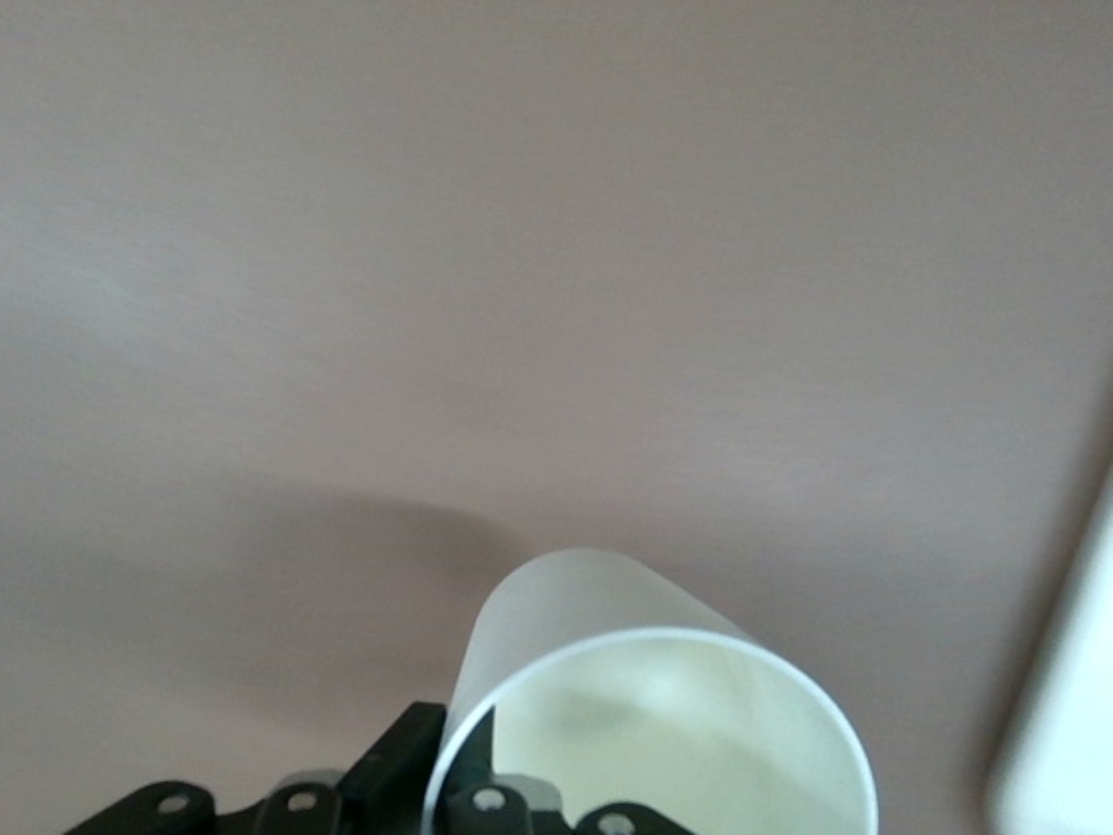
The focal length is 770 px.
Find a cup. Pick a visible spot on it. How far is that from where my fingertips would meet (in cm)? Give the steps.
Where the fingertips would meet: pixel (439, 771), depth ≈ 16.4 cm
Cup: pixel (628, 695), depth ≈ 20.2 cm
Ahead = object depth - fingertip depth = 20.2 - 16.4 = 3.8 cm
Right of the fingertips ≈ 4.8 cm
Down from the fingertips ≈ -0.6 cm
Total distance = √(ahead² + right² + down²) = √(3.8² + 4.8² + (-0.6)²) = 6.2 cm
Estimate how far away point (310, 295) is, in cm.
24.8
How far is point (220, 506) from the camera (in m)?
0.251
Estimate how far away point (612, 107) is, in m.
0.250
